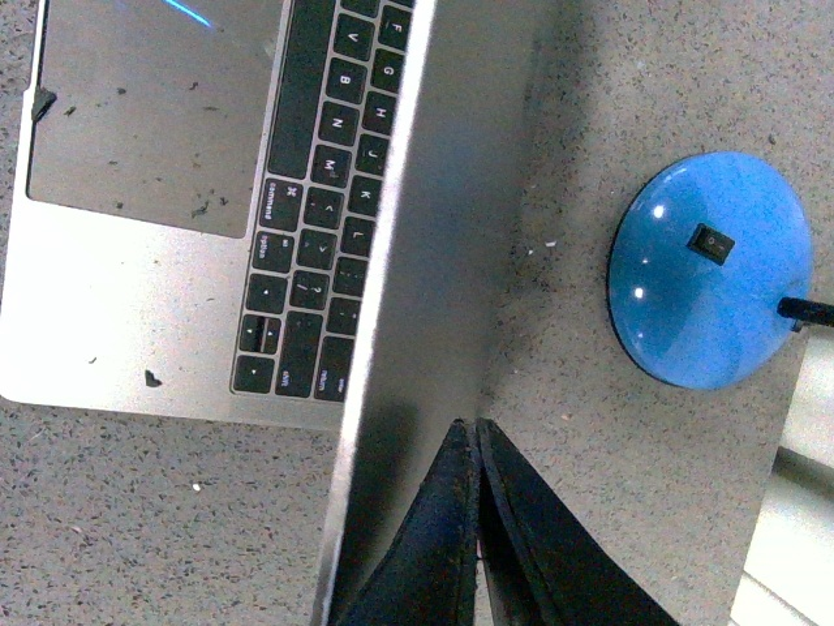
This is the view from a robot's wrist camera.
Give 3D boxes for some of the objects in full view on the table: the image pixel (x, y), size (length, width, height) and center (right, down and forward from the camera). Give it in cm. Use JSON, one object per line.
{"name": "blue round disc", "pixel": [703, 261], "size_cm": [13.3, 12.1, 3.5], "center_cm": [16.9, -2.4, 29.3]}

